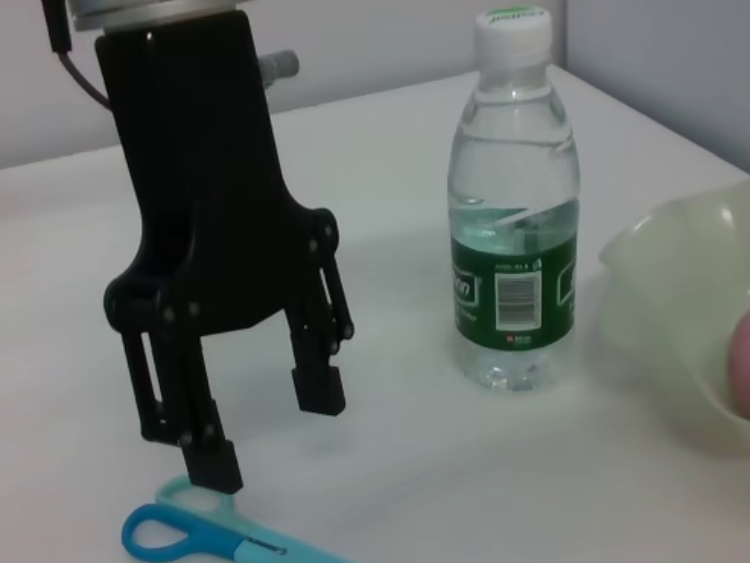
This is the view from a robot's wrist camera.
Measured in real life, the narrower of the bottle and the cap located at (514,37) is the cap.
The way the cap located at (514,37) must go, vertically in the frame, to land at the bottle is down.
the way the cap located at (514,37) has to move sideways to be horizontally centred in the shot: left.
